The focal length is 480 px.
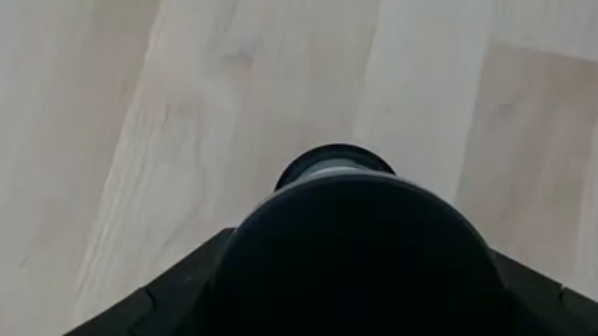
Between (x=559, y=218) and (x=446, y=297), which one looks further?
(x=559, y=218)

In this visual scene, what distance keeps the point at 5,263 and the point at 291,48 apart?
5.68 inches

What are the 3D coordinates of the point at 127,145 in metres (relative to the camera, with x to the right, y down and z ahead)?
(-0.069, -0.009, 0.190)

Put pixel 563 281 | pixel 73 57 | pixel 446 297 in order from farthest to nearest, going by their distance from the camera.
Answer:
pixel 73 57
pixel 563 281
pixel 446 297

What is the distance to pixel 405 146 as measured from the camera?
185 millimetres

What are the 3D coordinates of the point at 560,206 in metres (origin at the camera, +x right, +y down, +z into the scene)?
(0.098, 0.015, 0.179)

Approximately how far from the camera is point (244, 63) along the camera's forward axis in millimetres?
192

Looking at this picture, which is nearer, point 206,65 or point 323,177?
point 323,177

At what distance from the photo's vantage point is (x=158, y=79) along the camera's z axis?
0.193m

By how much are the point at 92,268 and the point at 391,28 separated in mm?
152

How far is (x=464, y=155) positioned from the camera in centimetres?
18.4

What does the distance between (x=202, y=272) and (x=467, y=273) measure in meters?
0.043

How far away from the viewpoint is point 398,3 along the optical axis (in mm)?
192

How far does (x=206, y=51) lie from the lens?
0.194 meters

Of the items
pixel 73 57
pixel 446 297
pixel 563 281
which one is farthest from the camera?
pixel 73 57

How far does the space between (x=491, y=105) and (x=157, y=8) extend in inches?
5.60

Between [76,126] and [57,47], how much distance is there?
3.6 cm

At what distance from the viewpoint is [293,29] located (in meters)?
0.193

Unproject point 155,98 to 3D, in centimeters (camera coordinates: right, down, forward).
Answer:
(-5.9, -2.8, 19.2)

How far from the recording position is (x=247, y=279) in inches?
2.93

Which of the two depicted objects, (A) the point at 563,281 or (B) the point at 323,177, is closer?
(B) the point at 323,177

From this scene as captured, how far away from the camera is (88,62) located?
0.196 meters
